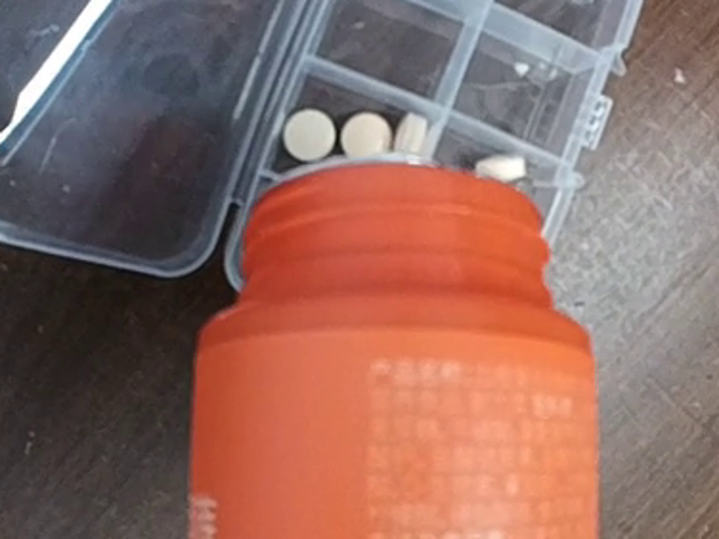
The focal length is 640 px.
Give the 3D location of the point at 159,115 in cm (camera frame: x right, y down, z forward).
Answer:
(-4.6, -3.6, 14.1)

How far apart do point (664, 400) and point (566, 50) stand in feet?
0.321

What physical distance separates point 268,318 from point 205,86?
9.6 cm

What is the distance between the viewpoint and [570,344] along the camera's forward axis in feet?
0.207

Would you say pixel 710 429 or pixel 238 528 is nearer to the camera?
pixel 238 528

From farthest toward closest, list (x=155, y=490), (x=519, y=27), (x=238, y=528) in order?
(x=155, y=490) → (x=519, y=27) → (x=238, y=528)

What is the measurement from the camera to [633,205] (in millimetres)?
153

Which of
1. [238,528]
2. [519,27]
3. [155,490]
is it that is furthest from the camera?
[155,490]

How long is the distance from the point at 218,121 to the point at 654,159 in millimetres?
108

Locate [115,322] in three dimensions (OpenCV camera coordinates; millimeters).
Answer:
(-59, 12, 148)

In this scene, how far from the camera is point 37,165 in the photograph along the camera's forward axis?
0.141 m

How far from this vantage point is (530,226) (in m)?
0.072

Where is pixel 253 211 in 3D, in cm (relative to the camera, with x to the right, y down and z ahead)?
(-1.3, -0.7, 7.5)

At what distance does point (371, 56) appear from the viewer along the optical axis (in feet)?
0.451

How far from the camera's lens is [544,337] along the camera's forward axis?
6.1 centimetres

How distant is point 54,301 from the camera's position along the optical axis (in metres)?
0.146

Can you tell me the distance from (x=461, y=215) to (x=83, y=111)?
4.33 inches

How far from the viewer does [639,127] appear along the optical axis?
0.150m

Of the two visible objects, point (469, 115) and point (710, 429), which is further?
point (710, 429)

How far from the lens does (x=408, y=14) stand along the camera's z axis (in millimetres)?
135

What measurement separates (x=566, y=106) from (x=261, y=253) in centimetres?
9.3

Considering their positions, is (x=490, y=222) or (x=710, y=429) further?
(x=710, y=429)

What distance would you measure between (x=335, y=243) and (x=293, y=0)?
95 millimetres
